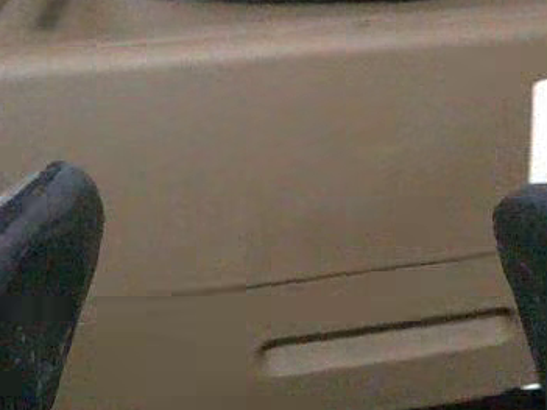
**At what distance from the camera does the brown box at (371, 219) appear (mm)? Roughly is fine.**
282 millimetres

**Less than 610 millimetres between the lens and point (449, 172)?**
Yes

**Need depth of point (340, 261) from the camera. (Unit: mm) Roughly is fine.**
289 millimetres

**Report the depth value at point (84, 186). (Unit: mm) Roughly is fine.**
92 millimetres

**So is point (247, 61) further from the camera than 500 millimetres, would you say?**
No

